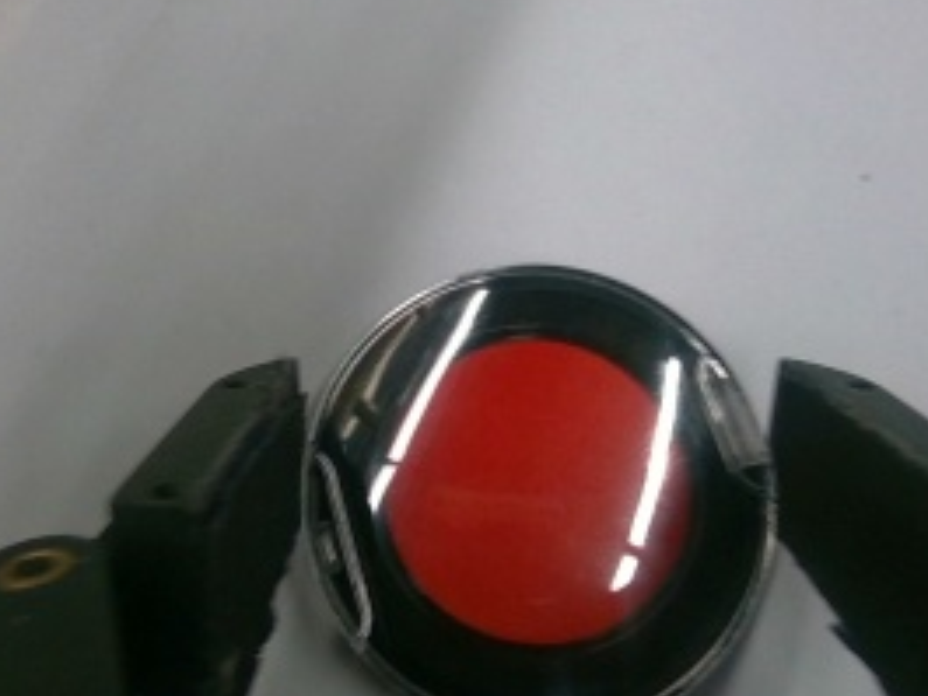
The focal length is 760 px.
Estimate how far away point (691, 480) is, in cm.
8.8
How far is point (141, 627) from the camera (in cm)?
6.4
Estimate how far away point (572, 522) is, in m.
0.09
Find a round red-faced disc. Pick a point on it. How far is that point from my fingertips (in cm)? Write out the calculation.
Where the fingertips would meet: at (534, 414), depth ~ 11.4 cm
Round red-faced disc: at (537, 508), depth ~ 9.0 cm
Forward = object depth - fingertip depth = 9.0 - 11.4 = -2.4 cm
Right of the fingertips ~ -0.2 cm
Down from the fingertips ~ 1.0 cm
Total distance = sqrt(forward**2 + right**2 + down**2) = sqrt((-2.4)**2 + (-0.2)**2 + 1.0**2) = 2.6 cm
